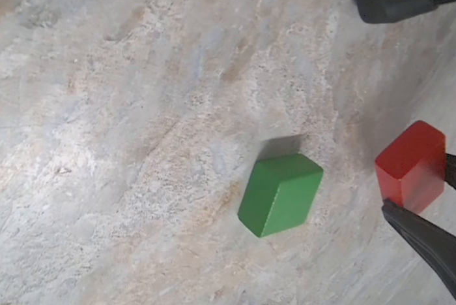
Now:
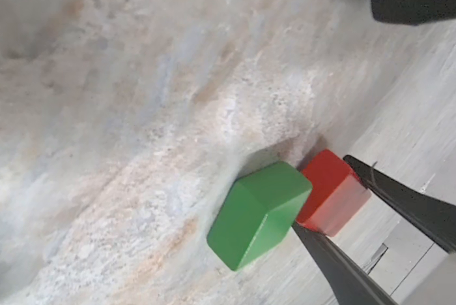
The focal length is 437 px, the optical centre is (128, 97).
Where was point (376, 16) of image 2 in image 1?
[365, 20]
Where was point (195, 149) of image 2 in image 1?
[230, 118]
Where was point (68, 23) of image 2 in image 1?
[137, 22]
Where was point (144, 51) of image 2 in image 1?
[182, 41]
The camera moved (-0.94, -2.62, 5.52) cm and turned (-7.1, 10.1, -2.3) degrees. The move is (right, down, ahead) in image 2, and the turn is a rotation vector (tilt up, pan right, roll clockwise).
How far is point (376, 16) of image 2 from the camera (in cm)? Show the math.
Same point in image 1: (365, 20)
Lens distortion: small, but non-square pixels can throw off triangulation
Estimated depth ≈ 13.1 cm
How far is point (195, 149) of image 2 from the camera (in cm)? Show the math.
Same point in image 1: (230, 118)
Lens distortion: small
Corrected for the turn = (230, 118) rotated by (7.1, -10.1, 2.3) degrees = (151, 66)
Parallax in y = 66 - 149 = -83 px
Pixels from centre = 66 - 97 = -31 px
Depth = (focal length × move down - pixels from centre × move ahead) / parallax = (437 × (-2.62) - (-31) × 5.52) / (-83) = (-1144.94 - (-171.12)) / (-83) = -973.82 / (-83) = 11.7 cm
